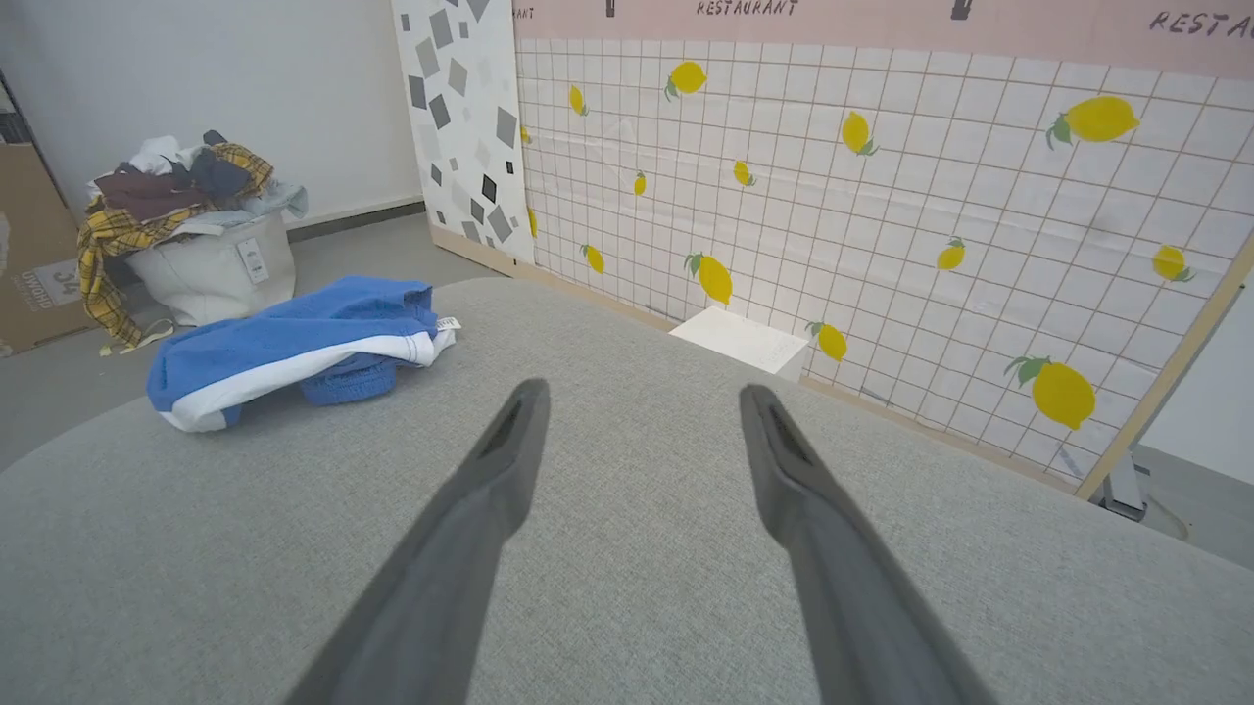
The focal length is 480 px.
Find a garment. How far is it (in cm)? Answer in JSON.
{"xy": [295, 348], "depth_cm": 34.1}
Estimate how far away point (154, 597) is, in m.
0.24
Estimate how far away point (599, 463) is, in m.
0.31
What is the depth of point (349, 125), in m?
1.73
